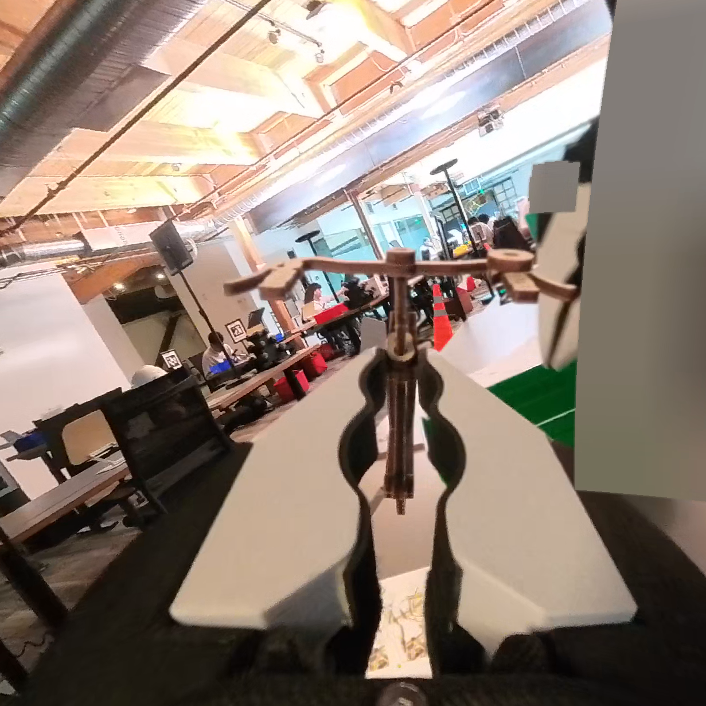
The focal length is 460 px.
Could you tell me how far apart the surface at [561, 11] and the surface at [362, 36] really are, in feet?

7 feet

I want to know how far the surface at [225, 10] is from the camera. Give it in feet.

14 feet

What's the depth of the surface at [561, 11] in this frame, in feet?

17 feet

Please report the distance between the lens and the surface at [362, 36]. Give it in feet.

16 feet

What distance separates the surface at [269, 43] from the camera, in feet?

17 feet

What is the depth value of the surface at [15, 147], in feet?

11 feet

